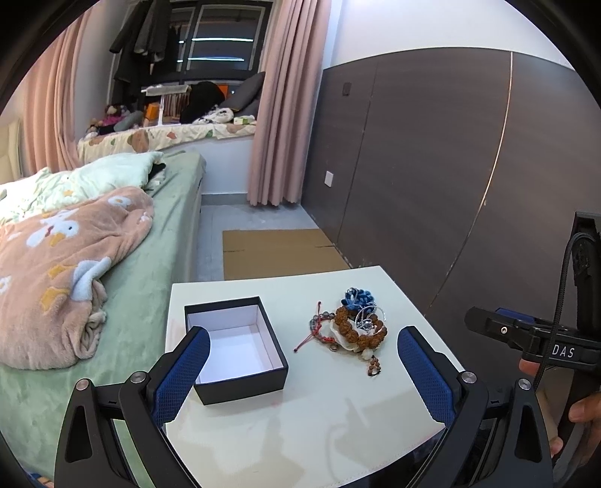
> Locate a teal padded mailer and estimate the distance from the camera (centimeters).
Teal padded mailer not found.
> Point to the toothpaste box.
Toothpaste box not found.
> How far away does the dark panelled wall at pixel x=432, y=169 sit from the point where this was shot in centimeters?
69.4 cm.
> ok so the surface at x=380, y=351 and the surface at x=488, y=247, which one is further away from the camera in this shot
The surface at x=488, y=247.
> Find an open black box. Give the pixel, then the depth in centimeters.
x=235, y=347, 29.1 cm
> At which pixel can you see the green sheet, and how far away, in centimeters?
x=150, y=240, 47.3 cm
